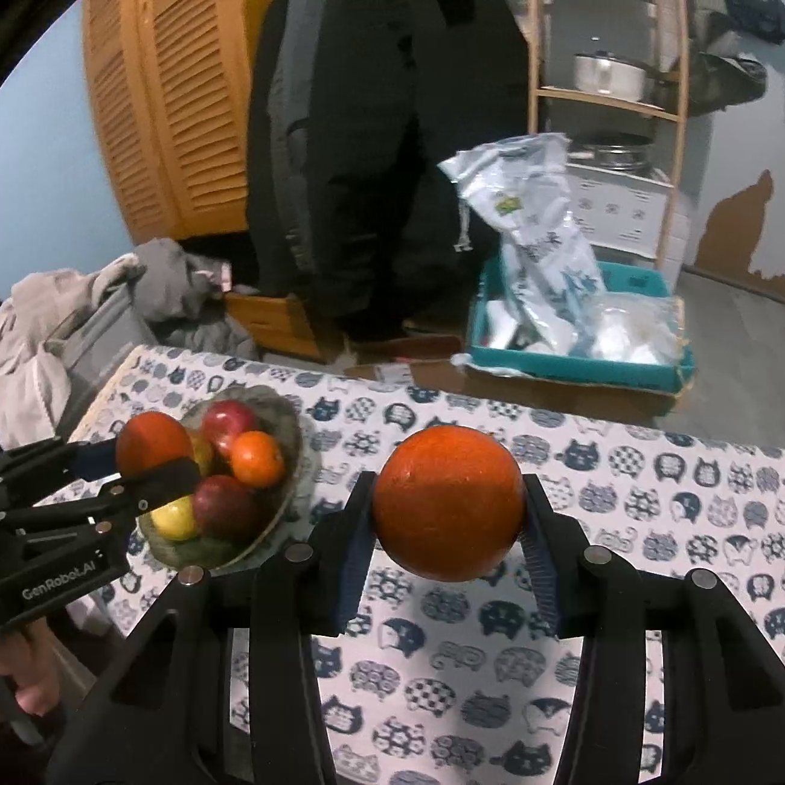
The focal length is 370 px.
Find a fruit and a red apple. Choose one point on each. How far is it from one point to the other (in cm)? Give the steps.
Fruit: at (448, 494), depth ~ 9.0 cm
Red apple: at (226, 511), depth ~ 29.9 cm
Gap in the image plane ~ 22.9 cm
Depth gap = 29.9 - 9.0 = 20.9 cm
Straight-line distance = sqrt(gap in the image plane**2 + depth gap**2) = sqrt(22.9**2 + 20.9**2) = 31.0 cm
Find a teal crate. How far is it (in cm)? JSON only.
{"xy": [619, 276], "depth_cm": 64.8}
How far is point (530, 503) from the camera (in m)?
0.097
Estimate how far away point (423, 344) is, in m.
0.835
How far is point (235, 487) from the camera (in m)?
0.318
